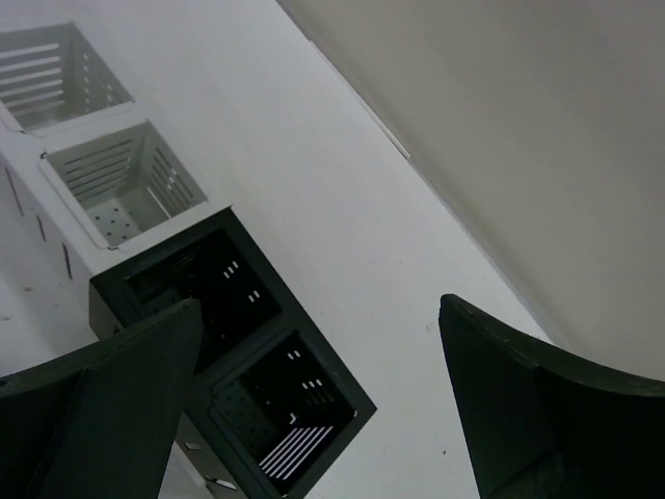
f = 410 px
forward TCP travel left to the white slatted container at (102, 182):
17.7 cm
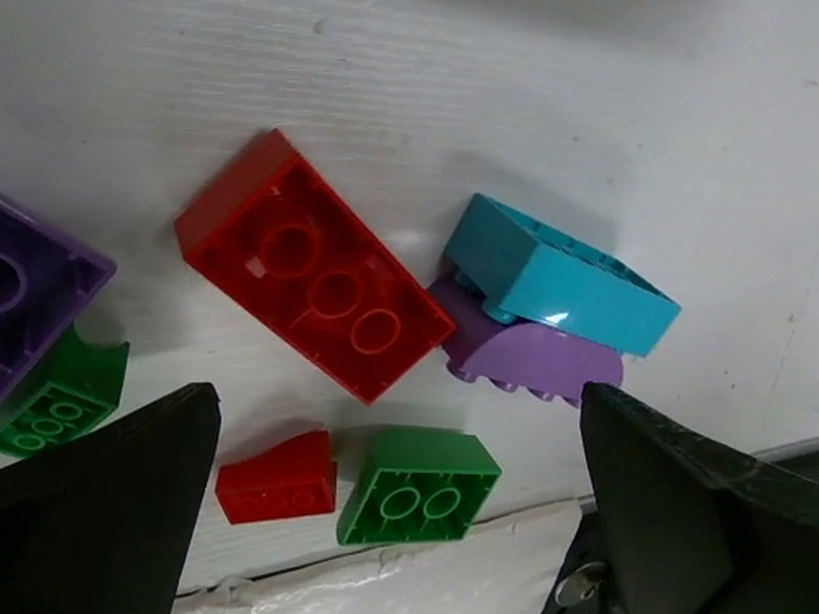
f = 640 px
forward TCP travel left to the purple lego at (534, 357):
2.2 cm
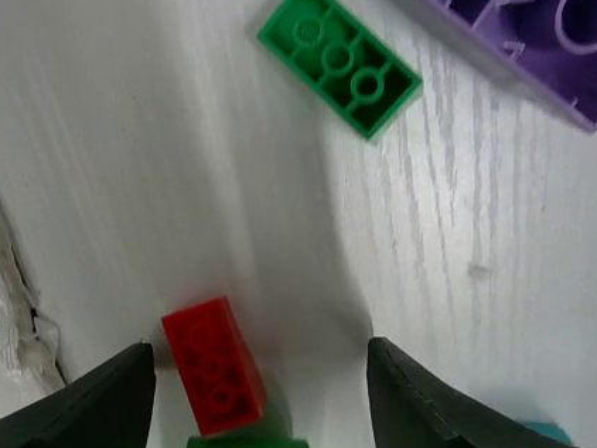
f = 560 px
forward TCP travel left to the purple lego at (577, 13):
2.5 cm
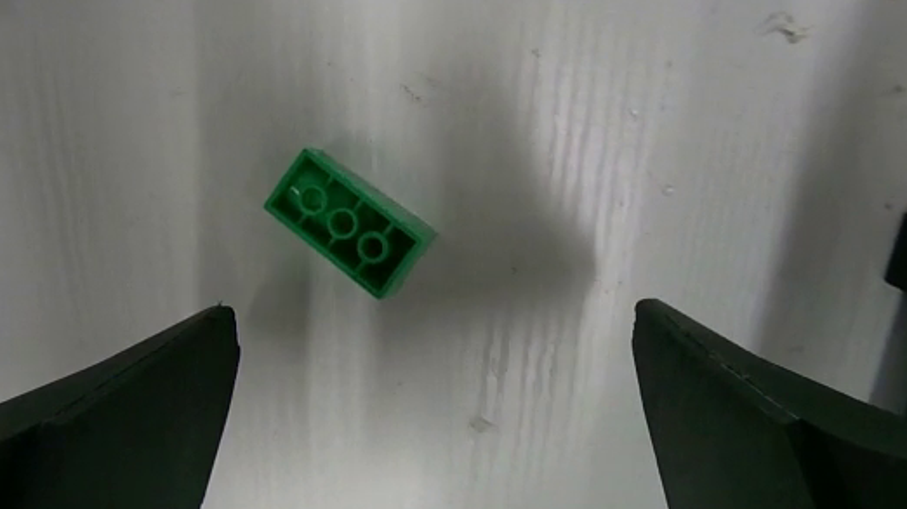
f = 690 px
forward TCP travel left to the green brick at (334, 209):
1.4 cm
